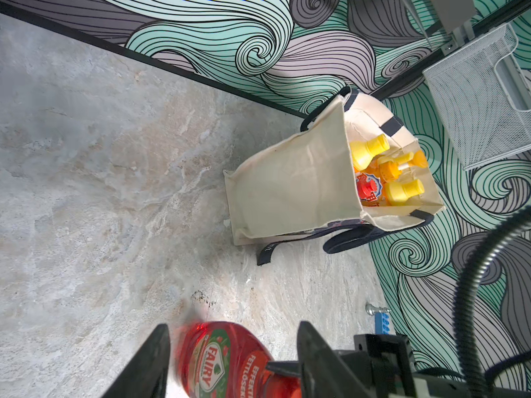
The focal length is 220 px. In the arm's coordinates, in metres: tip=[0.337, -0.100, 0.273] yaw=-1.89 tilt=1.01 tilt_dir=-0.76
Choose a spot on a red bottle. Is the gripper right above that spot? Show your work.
Red bottle: pixel (219, 355)
Spot straight below the gripper: (122, 313)
Gap right in the picture: about 0.096 m
Gap up in the picture: about -0.042 m
Picture right, in the arm's axes = (cos(yaw), sin(yaw)) = (cos(-1.89), sin(-1.89)) = (-0.314, -0.949)
Picture up, in the arm's axes = (-sin(yaw), cos(yaw)) = (0.949, -0.314)
Move = gap right * picture right + gap up * picture up = 0.096 * (-0.314, -0.949) + (-0.042) * (0.949, -0.314) = (-0.070, -0.078) m
New position = tip + move = (0.337, -0.100) + (-0.070, -0.078) = (0.267, -0.178) m
Length of the move = sqrt((-0.070)^2 + (-0.078)^2) = 0.105 m
Lined up (within 0.02 m)? 0.105 >= 0.02, so no
